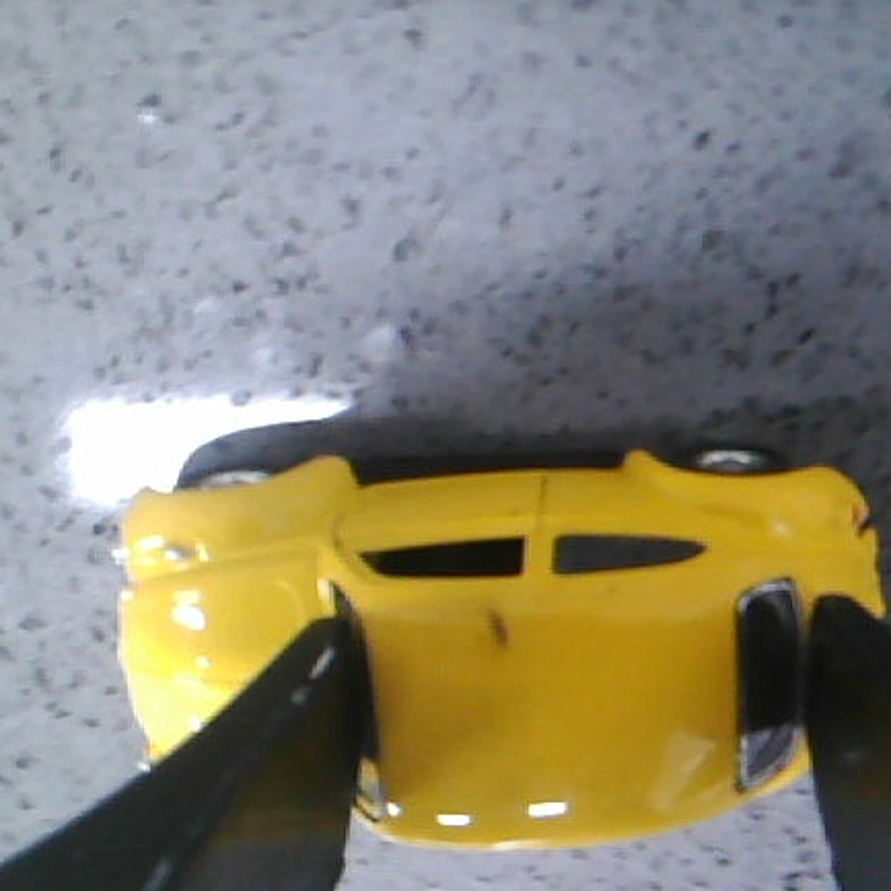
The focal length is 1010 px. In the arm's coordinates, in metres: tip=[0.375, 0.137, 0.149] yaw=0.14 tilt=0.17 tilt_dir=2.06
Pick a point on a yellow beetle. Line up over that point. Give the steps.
Yellow beetle: pixel (583, 632)
Going straight down, the gripper lands at: (599, 686)
Error right in the picture ≈ -0.002 m
Error up in the picture ≈ 0.009 m
Picture right, in the arm's axes = (cos(yaw), sin(yaw)) = (cos(0.14), sin(0.14)) = (0.990, 0.140)
Picture up, in the arm's axes = (-sin(yaw), cos(yaw)) = (-0.140, 0.990)
Move = error right * picture right + error up * picture up = -0.002 * (0.990, 0.140) + 0.009 * (-0.140, 0.990) = (-0.003, 0.009) m
Target = tip + move = (0.375, 0.137) + (-0.003, 0.009) = (0.372, 0.146) m
Distance to move = sqrt((-0.003)^2 + 0.009^2) = 0.009 m
Lined up to begin with (within 0.02 m)? 0.009 < 0.02, so yes
